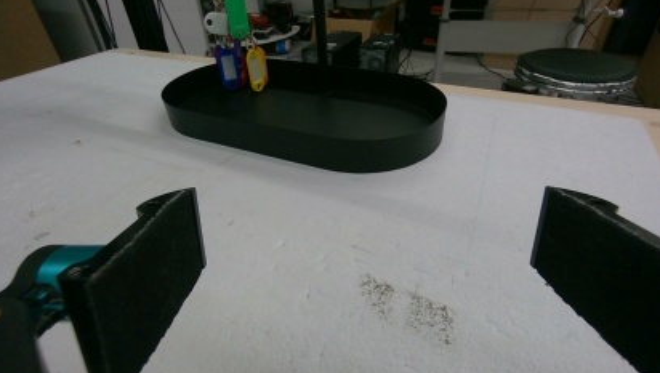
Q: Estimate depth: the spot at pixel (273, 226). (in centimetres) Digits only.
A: 23.0
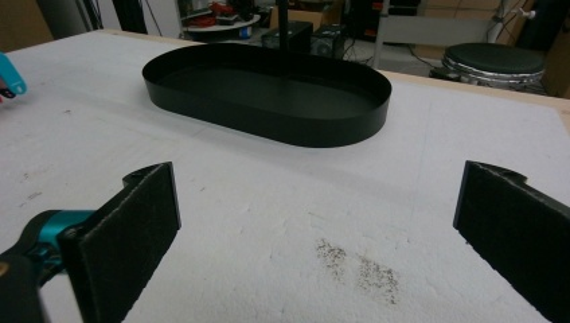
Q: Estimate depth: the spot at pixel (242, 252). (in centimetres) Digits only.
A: 17.9
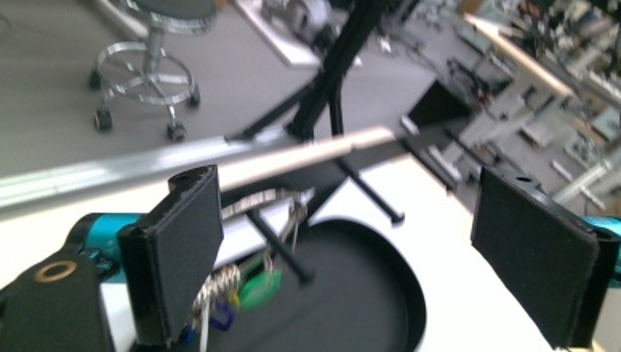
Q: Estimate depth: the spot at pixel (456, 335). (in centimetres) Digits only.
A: 38.5
